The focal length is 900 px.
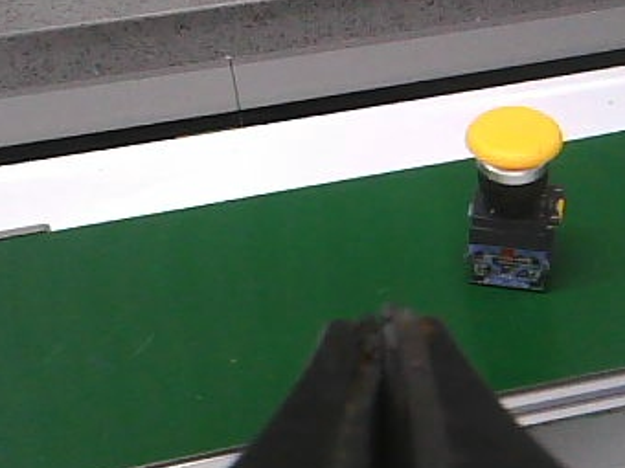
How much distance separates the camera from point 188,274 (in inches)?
16.57

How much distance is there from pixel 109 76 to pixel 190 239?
7.67 inches

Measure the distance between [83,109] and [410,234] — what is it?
0.936 ft

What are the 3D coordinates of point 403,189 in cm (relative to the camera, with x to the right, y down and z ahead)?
(4.6, -2.2, 45.0)

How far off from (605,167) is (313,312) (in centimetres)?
16.9

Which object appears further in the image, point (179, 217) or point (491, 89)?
point (491, 89)

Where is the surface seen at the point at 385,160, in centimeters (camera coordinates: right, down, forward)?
(4.7, -4.8, 58.0)

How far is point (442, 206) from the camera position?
437mm

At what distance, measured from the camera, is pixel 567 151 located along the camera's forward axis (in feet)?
1.496

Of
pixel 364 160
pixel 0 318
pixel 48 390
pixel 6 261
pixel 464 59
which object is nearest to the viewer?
pixel 48 390

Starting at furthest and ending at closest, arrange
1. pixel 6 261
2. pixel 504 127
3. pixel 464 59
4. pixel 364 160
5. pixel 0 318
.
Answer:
pixel 464 59
pixel 364 160
pixel 6 261
pixel 0 318
pixel 504 127

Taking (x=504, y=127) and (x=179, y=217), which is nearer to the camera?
(x=504, y=127)

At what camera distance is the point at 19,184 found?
60.5 cm

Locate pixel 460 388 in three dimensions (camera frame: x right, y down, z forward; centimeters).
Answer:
(1.6, 1.6, 9.6)

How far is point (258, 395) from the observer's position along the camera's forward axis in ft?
1.192

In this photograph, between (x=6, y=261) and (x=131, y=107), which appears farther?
(x=131, y=107)

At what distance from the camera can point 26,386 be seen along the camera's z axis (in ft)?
1.254

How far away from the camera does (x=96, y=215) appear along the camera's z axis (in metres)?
0.572

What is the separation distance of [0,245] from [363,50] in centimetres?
27.5

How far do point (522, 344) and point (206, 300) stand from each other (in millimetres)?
140

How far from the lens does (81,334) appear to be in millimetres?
401

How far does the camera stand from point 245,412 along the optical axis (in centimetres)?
35.9

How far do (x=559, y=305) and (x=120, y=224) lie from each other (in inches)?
8.46
